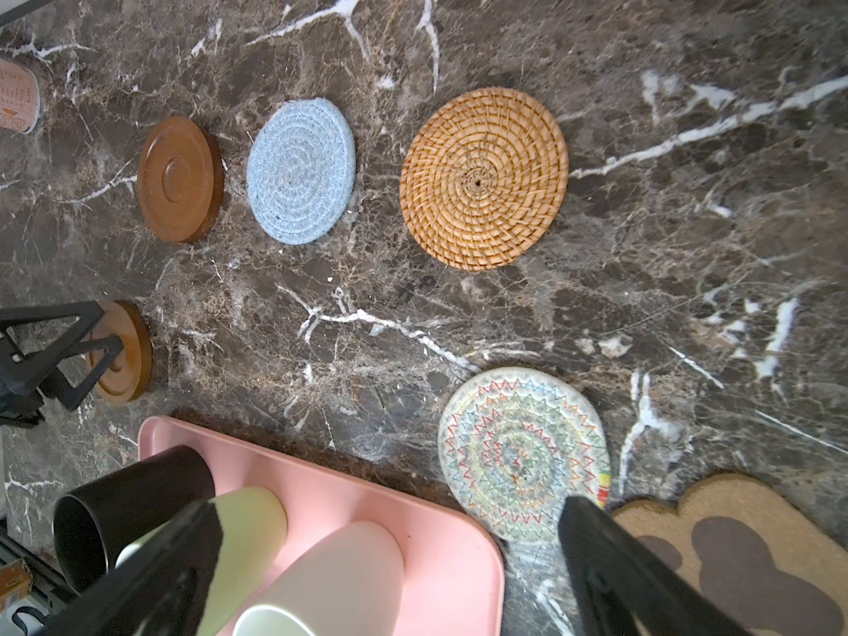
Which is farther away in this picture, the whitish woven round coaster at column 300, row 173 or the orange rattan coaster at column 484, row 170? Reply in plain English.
Depth comparison of the whitish woven round coaster at column 300, row 173 and the orange rattan coaster at column 484, row 170: the farther is the whitish woven round coaster.
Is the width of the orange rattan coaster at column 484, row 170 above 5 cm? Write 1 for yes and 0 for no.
1
